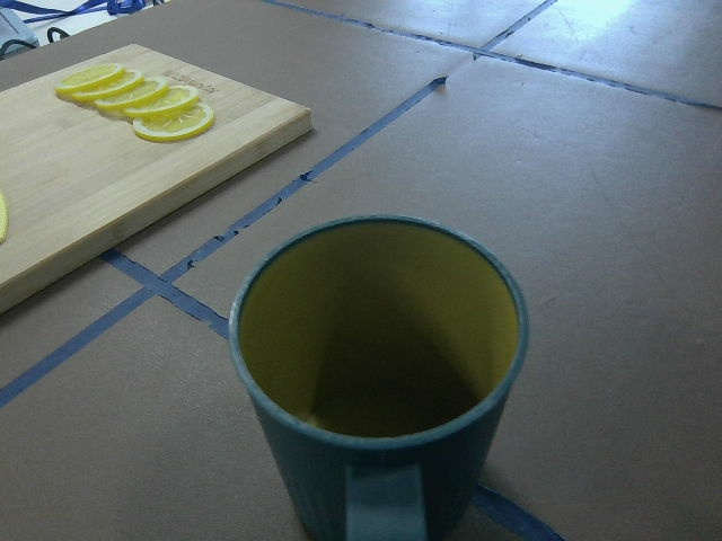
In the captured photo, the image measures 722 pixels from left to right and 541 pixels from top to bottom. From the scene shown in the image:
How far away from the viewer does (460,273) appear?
0.174 meters

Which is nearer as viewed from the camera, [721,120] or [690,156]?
[690,156]

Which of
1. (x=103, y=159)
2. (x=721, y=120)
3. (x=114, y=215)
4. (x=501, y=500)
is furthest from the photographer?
(x=721, y=120)

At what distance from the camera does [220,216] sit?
0.336 meters

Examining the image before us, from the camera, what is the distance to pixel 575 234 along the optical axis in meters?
0.314

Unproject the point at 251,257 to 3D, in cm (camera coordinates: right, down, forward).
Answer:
(-6.5, -0.9, 30.7)

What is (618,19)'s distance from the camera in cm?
57.5

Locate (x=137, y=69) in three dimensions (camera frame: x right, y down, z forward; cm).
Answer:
(-20.0, -18.2, 46.8)

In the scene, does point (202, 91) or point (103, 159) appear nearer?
point (103, 159)

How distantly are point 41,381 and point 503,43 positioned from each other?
19.64 inches

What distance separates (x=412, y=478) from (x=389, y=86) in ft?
1.333

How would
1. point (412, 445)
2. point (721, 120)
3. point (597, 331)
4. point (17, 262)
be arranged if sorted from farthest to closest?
point (721, 120) > point (17, 262) > point (597, 331) > point (412, 445)

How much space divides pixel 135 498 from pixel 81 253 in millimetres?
156

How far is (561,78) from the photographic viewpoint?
1.544 feet

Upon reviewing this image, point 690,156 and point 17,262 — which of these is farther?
point 690,156

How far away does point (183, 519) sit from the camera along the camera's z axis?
200mm

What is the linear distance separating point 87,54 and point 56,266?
344 mm

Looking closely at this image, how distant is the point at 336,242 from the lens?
0.177m

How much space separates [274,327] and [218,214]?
183mm

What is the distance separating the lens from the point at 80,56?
20.91 inches

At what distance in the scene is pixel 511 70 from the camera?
1.590 ft

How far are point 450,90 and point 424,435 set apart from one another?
0.395 metres

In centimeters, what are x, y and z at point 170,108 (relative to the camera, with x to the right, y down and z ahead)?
(-14.3, -12.3, 39.2)
